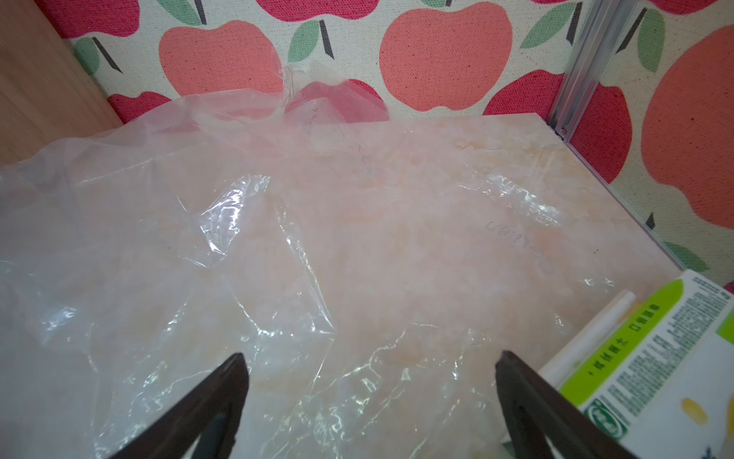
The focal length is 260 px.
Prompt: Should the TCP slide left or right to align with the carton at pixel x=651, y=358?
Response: Looks like right.

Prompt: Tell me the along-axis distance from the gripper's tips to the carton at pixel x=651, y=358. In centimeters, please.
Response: Approx. 2.3 centimeters.

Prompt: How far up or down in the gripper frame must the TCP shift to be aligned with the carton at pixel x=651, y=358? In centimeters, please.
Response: Move 2.2 centimeters down.

